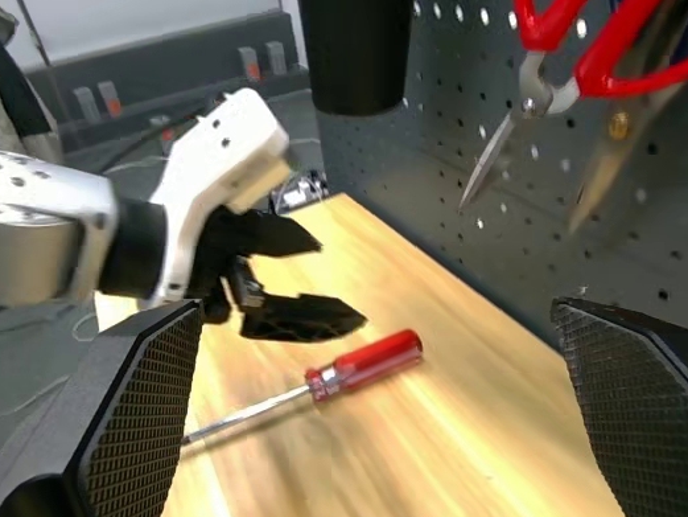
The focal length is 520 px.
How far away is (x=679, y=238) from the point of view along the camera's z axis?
9.74 inches

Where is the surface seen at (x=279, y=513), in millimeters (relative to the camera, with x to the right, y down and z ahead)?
(-37, 145, 291)

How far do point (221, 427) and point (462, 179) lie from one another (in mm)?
247

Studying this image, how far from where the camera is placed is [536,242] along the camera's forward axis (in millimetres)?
344

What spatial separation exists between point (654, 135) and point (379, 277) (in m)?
0.263

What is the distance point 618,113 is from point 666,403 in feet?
0.638

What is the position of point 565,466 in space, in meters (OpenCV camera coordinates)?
(0.122, 0.115, 0.288)

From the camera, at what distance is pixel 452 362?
368 millimetres

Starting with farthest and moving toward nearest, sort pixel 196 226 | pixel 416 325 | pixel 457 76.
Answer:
pixel 416 325, pixel 457 76, pixel 196 226

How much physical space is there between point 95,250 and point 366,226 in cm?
35.4

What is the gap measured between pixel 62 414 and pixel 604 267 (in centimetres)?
29.6

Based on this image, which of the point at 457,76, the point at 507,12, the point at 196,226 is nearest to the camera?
the point at 196,226

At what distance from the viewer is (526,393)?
33.5cm

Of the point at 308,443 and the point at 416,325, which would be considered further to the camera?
the point at 416,325

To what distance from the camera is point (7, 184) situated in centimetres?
20.2

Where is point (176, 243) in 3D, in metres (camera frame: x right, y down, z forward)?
(-0.074, -0.006, 0.228)

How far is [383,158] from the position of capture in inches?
19.82

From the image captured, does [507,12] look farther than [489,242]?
No

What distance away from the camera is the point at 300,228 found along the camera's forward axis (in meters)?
0.328

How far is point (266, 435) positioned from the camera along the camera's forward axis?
1.107 feet

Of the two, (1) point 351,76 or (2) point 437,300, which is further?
(2) point 437,300

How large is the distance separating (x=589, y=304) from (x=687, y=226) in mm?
183

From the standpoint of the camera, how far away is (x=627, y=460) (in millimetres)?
81
